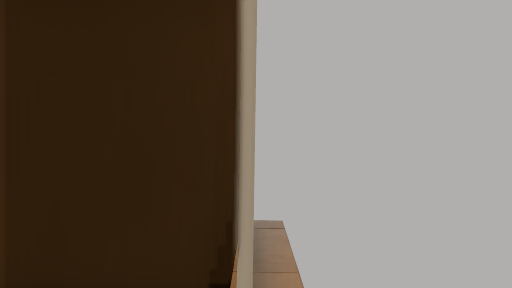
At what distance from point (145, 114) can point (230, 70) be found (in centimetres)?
64.7

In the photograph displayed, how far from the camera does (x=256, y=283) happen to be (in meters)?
0.968

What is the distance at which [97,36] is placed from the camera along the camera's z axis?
0.133m

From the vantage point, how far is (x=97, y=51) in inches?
5.25

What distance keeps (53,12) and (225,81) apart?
1.946 feet

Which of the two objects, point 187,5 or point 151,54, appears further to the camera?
point 187,5

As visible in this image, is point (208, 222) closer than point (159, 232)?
No

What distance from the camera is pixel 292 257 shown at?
1.182 meters

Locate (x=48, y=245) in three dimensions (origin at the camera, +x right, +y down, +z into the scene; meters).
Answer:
(-0.062, 0.030, 0.103)

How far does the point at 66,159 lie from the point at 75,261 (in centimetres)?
3.6

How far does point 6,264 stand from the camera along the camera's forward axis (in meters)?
0.086

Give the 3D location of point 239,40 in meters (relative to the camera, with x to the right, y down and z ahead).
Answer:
(-0.058, -0.364, 1.224)

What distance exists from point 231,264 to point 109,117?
0.900 metres

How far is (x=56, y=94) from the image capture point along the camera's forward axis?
0.106m

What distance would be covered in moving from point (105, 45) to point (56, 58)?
0.121ft

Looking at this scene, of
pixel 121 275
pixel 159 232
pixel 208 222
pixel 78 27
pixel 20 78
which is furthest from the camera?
pixel 208 222

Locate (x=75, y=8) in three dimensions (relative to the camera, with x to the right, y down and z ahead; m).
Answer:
(-0.060, -0.045, 0.117)

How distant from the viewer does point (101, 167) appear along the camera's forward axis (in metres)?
0.138

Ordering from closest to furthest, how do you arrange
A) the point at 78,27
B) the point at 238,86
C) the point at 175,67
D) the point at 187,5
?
the point at 78,27 < the point at 175,67 < the point at 187,5 < the point at 238,86

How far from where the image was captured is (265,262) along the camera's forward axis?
1.131m

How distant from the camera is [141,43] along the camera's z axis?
184 mm

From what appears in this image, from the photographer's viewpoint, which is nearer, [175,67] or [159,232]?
[159,232]

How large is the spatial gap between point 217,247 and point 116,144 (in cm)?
46.9
